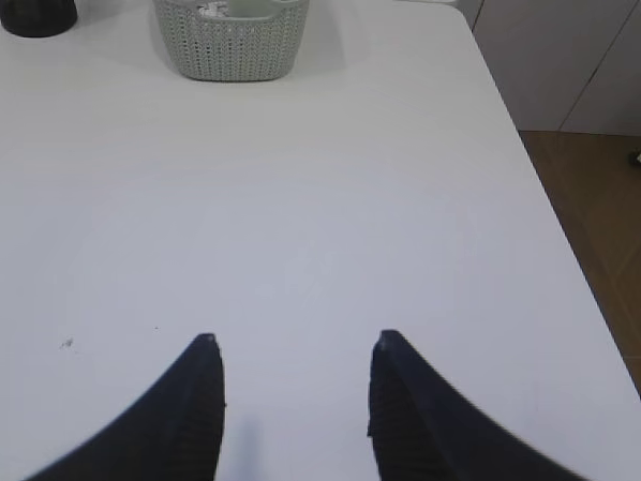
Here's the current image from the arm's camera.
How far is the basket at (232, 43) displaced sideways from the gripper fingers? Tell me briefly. 0.051 meters to the left or so.
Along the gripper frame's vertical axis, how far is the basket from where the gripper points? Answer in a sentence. Move 0.033 meters up.
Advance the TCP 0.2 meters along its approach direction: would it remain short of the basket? Yes
